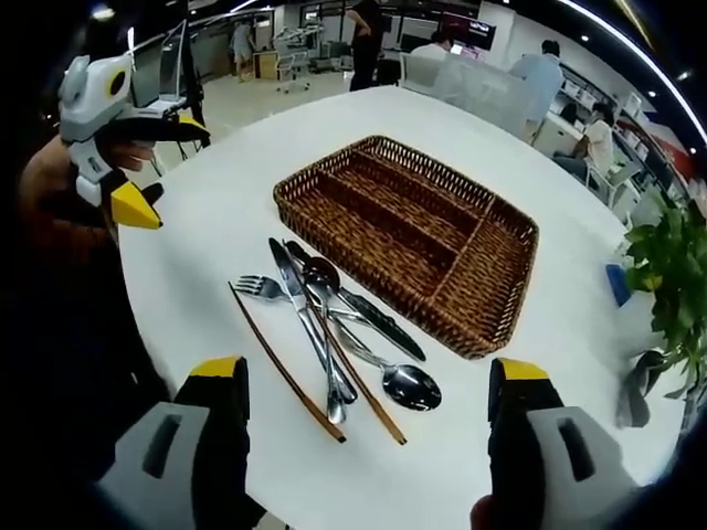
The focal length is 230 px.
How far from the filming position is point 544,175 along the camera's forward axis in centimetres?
54.9

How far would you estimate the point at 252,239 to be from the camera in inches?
12.14

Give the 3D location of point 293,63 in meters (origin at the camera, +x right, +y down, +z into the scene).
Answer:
(-1.217, -3.267, 2.768)

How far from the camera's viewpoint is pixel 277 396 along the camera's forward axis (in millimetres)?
197

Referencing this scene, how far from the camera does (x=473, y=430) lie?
0.608 ft

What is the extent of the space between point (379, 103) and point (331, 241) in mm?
676

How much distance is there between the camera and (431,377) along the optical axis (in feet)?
0.73

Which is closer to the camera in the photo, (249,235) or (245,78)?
(249,235)

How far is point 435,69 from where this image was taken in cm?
135.9

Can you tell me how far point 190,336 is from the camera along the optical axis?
0.22 m

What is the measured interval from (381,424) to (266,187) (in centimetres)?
39.6

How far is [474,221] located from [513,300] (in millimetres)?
126

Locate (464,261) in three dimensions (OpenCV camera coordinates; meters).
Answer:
(0.139, 0.005, 0.309)

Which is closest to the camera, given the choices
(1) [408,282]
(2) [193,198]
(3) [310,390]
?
(3) [310,390]

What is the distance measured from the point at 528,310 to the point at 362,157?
363mm

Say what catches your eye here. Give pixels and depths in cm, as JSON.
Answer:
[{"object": "knife", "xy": [312, 332], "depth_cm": 23.9}, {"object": "wicker tray", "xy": [409, 225], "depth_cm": 29.1}, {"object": "fork", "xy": [261, 289], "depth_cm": 25.1}, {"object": "white desk", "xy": [221, 210], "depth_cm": 33.6}]

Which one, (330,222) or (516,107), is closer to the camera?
(330,222)

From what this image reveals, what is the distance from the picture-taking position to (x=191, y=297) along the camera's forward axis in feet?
0.80
